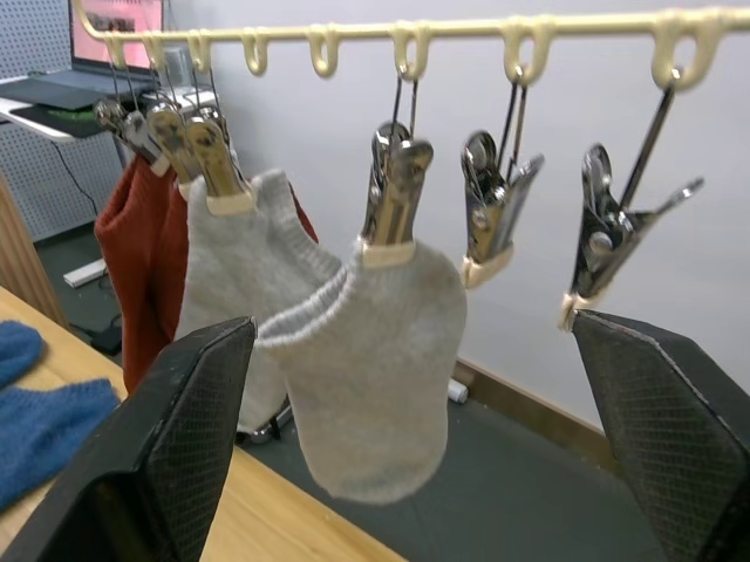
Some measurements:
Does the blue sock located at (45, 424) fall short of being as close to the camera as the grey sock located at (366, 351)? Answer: yes
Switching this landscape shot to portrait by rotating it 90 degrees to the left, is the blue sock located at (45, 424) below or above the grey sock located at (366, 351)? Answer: below
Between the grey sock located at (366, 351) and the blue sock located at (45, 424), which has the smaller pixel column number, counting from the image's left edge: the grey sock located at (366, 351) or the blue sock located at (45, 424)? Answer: the blue sock
